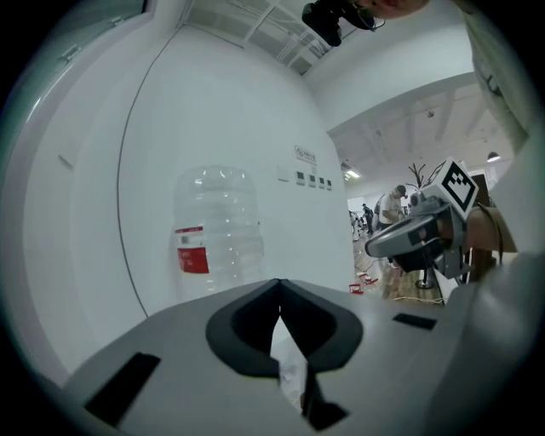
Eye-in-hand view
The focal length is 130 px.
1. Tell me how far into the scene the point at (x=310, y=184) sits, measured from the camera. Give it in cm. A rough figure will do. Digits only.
88
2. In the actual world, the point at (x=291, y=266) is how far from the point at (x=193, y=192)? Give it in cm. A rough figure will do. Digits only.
61
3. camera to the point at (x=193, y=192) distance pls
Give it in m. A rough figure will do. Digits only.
0.25
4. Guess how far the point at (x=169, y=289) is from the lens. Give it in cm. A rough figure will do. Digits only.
33
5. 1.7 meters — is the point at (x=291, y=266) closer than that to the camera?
Yes
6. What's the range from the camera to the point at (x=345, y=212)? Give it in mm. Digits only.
1221
